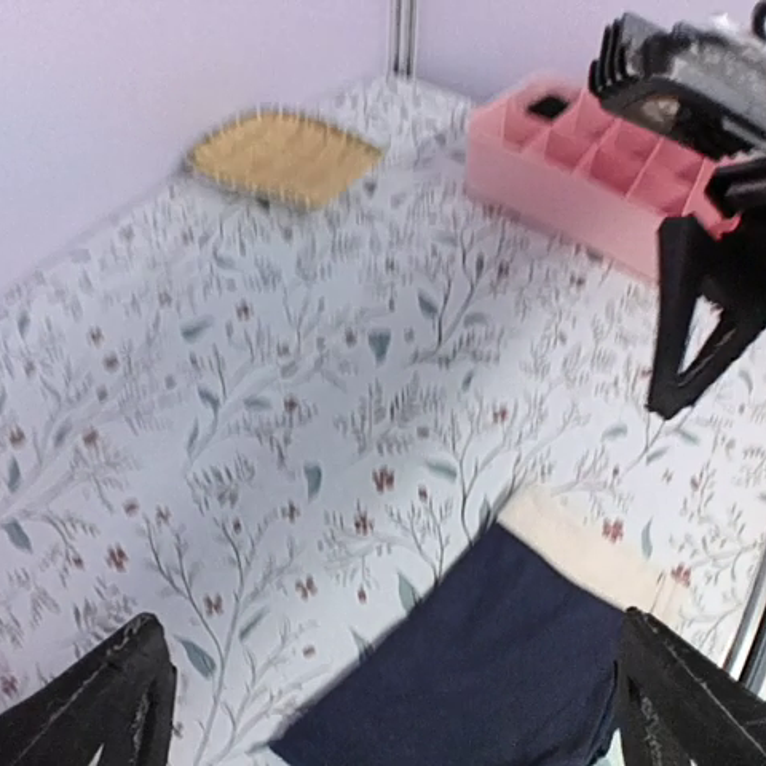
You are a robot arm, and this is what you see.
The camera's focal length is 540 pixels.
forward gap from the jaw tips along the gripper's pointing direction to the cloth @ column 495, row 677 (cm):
12
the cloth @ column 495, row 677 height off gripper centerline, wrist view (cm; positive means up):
-21
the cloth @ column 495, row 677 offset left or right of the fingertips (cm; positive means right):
+6
